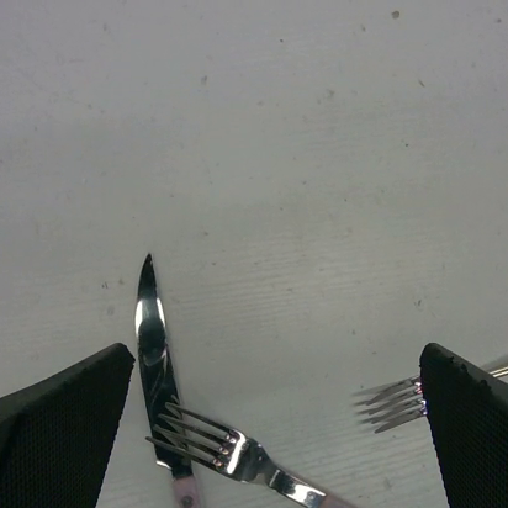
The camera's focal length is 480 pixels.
Packing a shelf left to right in the order shown in the photo, does the knife seen at 152,359 go in after or before the pink fork seen at 264,471?
before

Would pushing the knife seen at 152,359 to the right, as seen from the camera, move it toward the pink fork seen at 264,471?
yes

